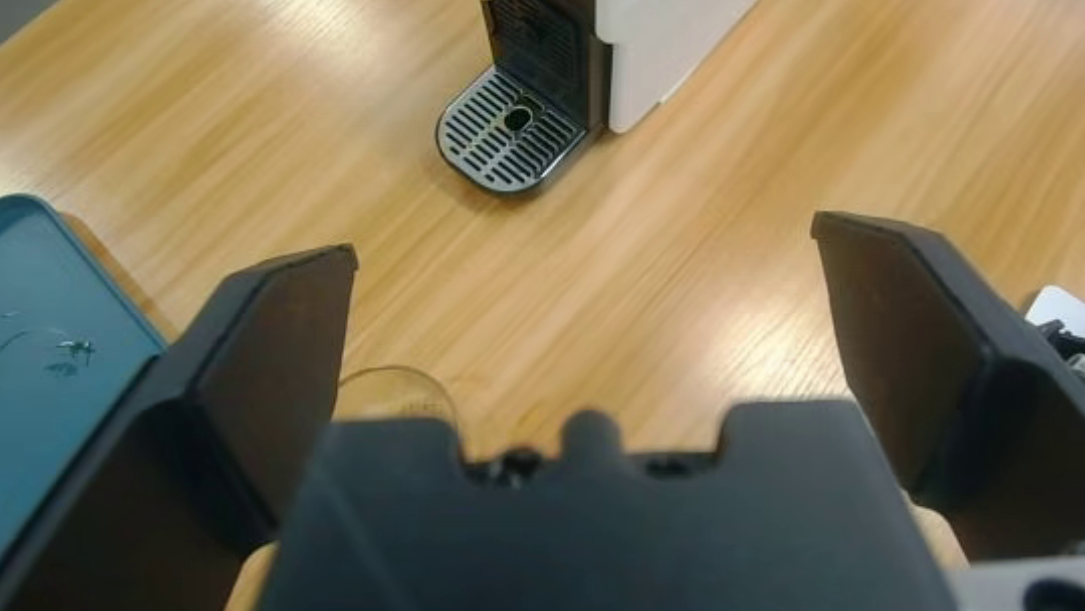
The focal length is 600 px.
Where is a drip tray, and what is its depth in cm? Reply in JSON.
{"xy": [501, 137], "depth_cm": 38.5}
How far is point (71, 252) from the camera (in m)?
0.383
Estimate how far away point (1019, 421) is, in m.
0.074
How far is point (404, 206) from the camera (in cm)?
39.8
